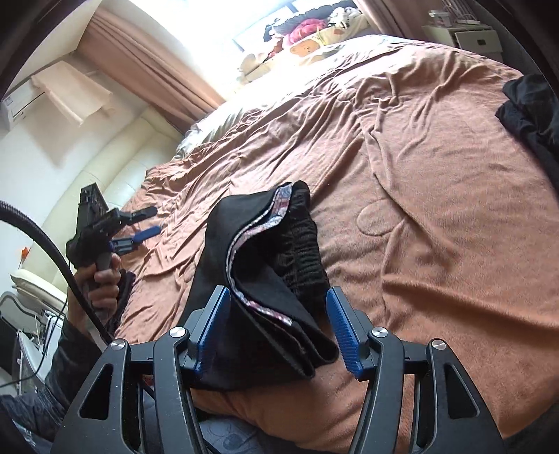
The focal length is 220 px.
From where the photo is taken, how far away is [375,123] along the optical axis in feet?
1.24

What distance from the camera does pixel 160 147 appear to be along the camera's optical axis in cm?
163.3

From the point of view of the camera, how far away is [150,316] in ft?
1.66

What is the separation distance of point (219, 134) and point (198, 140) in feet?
0.94

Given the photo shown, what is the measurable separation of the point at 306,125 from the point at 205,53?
1.73 metres

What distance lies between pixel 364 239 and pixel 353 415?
0.19 meters

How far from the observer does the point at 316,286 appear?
21.3 cm

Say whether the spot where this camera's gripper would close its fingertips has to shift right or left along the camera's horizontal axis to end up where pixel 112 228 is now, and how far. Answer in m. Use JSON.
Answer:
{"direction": "left", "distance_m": 0.267}

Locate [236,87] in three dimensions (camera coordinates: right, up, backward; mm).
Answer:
(-347, 1205, -1486)

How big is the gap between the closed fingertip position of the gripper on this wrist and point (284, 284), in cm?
9.7

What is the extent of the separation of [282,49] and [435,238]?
1875 millimetres

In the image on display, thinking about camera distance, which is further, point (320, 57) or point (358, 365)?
point (320, 57)

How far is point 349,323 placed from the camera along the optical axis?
0.297ft

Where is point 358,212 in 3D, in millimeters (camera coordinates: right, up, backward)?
(106, 32, -281)

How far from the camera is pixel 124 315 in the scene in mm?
669

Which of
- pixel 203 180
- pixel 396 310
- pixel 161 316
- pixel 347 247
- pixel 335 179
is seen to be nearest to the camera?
pixel 396 310

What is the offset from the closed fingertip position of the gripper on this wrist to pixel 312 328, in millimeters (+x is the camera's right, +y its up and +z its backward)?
(29, -45, -53)

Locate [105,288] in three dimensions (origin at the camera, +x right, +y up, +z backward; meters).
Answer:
(-0.281, -0.085, -0.270)

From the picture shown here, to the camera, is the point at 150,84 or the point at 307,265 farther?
the point at 150,84

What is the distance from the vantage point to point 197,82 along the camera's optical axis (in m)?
1.41

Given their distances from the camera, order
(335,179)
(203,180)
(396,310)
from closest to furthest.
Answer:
(396,310)
(335,179)
(203,180)

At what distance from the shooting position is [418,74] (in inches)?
13.61

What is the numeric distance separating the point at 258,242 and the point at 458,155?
0.31m

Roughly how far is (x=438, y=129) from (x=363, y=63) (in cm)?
59.5

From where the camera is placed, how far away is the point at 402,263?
0.670ft

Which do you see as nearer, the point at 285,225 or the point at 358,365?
the point at 358,365

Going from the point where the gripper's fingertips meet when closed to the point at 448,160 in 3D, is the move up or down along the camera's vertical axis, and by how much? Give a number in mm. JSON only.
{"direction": "up", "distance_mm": 142}
